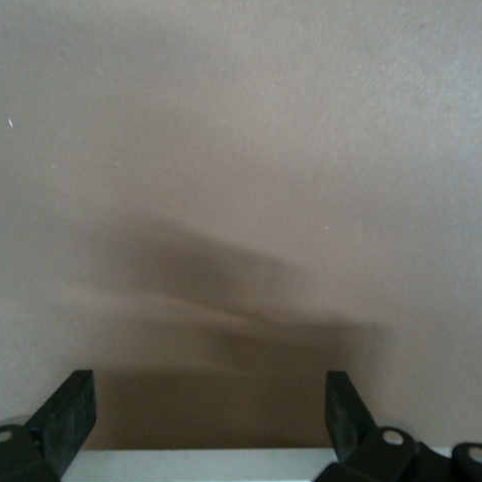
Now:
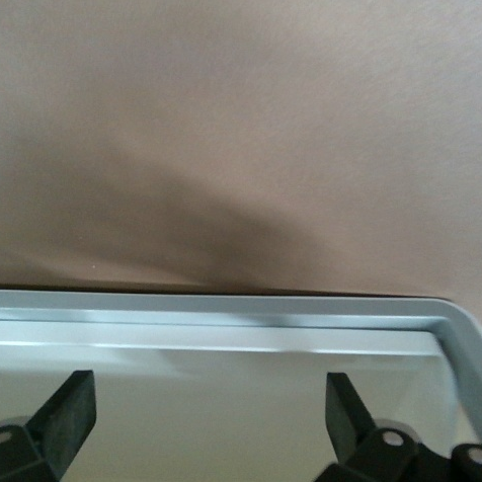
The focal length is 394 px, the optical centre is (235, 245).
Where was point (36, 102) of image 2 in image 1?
[129, 359]
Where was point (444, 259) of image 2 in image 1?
hidden
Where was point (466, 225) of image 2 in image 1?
[405, 412]
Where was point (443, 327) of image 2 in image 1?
out of view
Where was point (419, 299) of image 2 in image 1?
hidden
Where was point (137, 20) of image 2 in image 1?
[192, 321]
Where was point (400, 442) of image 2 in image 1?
on the gripper
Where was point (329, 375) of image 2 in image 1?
on the gripper
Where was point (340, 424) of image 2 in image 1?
on the gripper
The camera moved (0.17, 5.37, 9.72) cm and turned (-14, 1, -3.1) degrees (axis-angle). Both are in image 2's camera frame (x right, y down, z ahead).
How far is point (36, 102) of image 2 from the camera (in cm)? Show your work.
In image 1: (129, 359)
Lens distortion: small
Without the rotation = (129, 359) rotated by (14, -1, 3.1) degrees = (122, 254)
Parallax in y = 254 - 102 = 152 px
Pixels from centre = 254 - 245 = 9 px
Depth = (focal length × move down - pixels from centre × move ahead) / parallax = (394 × 5.37 - 9 × 9.72) / 152 = (2115.78 - 87.48) / 152 = 2028.3 / 152 = 13.3 cm
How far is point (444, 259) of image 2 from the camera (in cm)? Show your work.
In image 1: hidden, so can't triangulate
Estimated depth ≈ 16.6 cm
